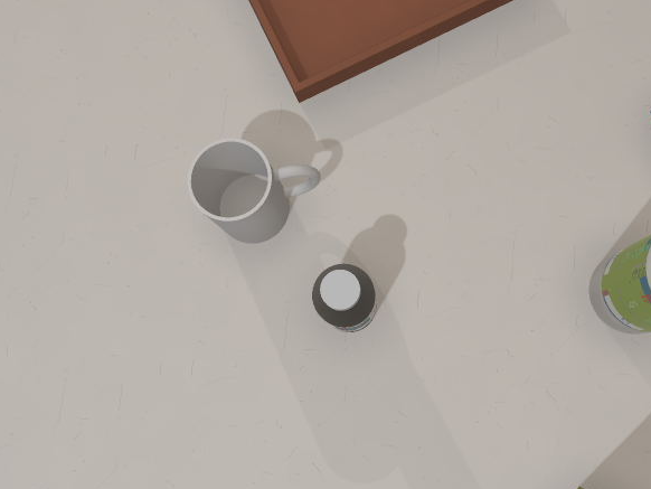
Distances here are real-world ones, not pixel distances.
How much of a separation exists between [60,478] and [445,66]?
1.743ft

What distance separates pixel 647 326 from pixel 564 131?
8.13 inches

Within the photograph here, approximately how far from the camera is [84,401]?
68.5 cm

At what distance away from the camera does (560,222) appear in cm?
67.5

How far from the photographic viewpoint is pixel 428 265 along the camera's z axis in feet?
2.227

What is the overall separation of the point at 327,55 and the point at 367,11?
60mm

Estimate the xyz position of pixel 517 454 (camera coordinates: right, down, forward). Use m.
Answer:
(0.170, 0.187, 0.644)

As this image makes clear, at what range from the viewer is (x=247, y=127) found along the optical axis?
28.21 inches

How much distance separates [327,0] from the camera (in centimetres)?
72.8

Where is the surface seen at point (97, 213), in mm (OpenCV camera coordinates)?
(-222, -30, 715)

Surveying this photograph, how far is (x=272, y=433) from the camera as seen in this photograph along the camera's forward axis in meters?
0.665

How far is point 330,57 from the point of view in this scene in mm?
718

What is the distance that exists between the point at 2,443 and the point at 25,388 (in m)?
0.053

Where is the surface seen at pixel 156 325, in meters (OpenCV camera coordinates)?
(-0.160, 0.076, 0.691)

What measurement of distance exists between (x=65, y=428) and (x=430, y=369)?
343 millimetres

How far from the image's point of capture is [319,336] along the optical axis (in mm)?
676

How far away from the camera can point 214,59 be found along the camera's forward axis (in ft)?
2.399
